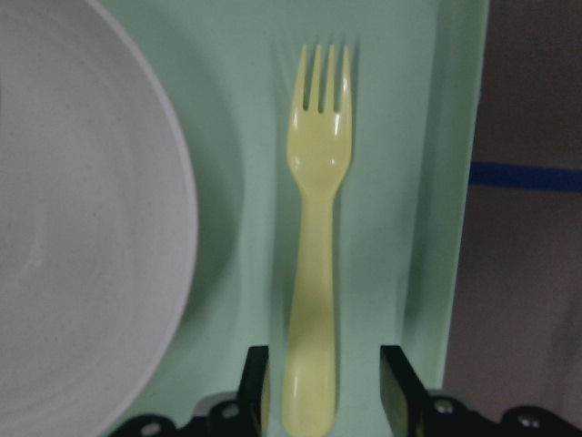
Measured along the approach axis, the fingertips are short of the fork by 1.8 centimeters.
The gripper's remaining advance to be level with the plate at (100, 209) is 1.0 centimeters.
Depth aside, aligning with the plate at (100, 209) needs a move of 8.7 centimeters left and 6.1 centimeters up.
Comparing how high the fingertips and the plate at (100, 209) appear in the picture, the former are lower.
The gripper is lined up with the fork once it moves 0.1 centimeters left and 9.2 centimeters up.
